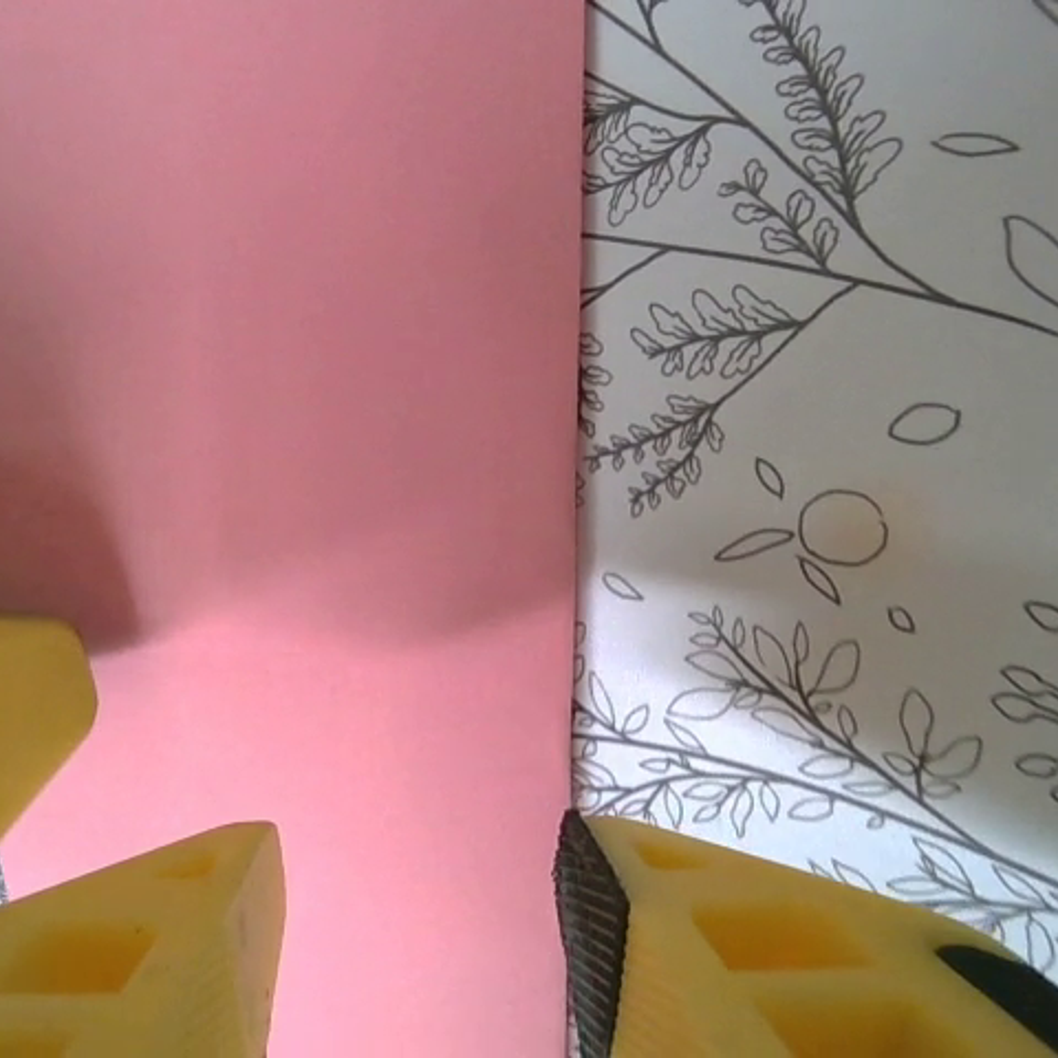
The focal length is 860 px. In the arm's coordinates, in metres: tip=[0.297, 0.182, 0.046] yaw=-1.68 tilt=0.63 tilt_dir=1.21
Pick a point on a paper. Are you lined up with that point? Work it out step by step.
Paper: pixel (847, 627)
Going straight down, the gripper lands at: (566, 723)
Error right in the picture ~ 0.033 m
Error up in the picture ~ 0.022 m
Picture right, in the arm's axes = (cos(yaw), sin(yaw)) = (cos(-1.68), sin(-1.68)) = (-0.109, -0.994)
Picture up, in the arm's axes = (-sin(yaw), cos(yaw)) = (0.994, -0.109)
Move = error right * picture right + error up * picture up = 0.033 * (-0.109, -0.994) + 0.022 * (0.994, -0.109) = (0.018, -0.035) m
Goal = tip + move = (0.297, 0.182) + (0.018, -0.035) = (0.315, 0.147) m
Length of the move = sqrt(0.018**2 + (-0.035)**2) = 0.039 m
Lined up (within 0.02 m)? 0.039 >= 0.02, so no
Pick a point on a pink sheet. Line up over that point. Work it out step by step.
Pink sheet: pixel (236, 254)
Going straight down, the gripper lands at: (566, 723)
Error right in the picture ~ -0.040 m
Error up in the picture ~ 0.064 m
Picture right, in the arm's axes = (cos(yaw), sin(yaw)) = (cos(-1.68), sin(-1.68)) = (-0.109, -0.994)
Picture up, in the arm's axes = (-sin(yaw), cos(yaw)) = (0.994, -0.109)
Move = error right * picture right + error up * picture up = -0.040 * (-0.109, -0.994) + 0.064 * (0.994, -0.109) = (0.068, 0.033) m
Goal = tip + move = (0.297, 0.182) + (0.068, 0.033) = (0.365, 0.215) m
Length of the move = sqrt(0.068**2 + 0.033**2) = 0.076 m
Lined up already (within 0.02 m)? 0.076 >= 0.02, so no
